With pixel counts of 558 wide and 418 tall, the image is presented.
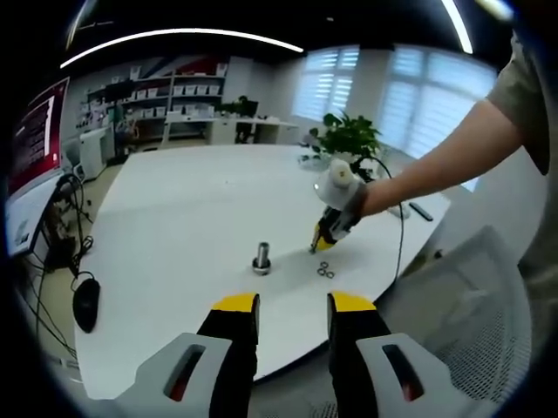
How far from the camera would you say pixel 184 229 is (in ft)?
1.31

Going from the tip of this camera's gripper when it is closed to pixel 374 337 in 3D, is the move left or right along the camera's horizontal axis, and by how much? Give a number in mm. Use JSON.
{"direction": "right", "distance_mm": 38}

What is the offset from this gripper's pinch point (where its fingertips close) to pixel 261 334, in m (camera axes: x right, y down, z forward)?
(-0.044, 0.139, 0.116)

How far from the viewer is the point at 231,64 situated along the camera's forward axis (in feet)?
12.22

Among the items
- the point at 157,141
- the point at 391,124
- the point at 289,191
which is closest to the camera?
the point at 289,191

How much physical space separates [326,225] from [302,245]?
9.1 centimetres

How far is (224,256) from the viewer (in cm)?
36.3

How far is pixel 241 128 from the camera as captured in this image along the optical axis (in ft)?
11.08

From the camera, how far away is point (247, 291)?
0.31 meters

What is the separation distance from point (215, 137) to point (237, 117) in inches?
27.78

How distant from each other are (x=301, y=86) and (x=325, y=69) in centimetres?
82.8

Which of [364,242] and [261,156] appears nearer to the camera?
[364,242]

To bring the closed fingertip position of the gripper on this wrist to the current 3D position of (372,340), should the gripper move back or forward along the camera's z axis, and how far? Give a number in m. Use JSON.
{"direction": "back", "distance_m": 0.067}

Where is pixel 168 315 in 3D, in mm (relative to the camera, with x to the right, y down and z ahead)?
(-200, 168, 219)

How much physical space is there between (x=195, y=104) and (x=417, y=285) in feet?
18.16

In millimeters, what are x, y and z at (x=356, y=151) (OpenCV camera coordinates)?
(367, -345, 958)

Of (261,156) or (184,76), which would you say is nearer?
(261,156)

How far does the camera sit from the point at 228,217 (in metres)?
0.48

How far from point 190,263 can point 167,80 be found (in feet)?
17.99

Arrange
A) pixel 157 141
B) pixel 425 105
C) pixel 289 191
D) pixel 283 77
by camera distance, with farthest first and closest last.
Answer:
1. pixel 283 77
2. pixel 157 141
3. pixel 425 105
4. pixel 289 191

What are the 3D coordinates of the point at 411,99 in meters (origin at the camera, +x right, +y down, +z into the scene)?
(1.679, -1.578, 1.798)

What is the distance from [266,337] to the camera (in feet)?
0.78

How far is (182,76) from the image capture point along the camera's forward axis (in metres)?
3.22

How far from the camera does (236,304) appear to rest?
0.09 meters

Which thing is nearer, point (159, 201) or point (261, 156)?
point (159, 201)

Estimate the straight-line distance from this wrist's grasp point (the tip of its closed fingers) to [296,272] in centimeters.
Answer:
25.4

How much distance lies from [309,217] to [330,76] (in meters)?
3.67
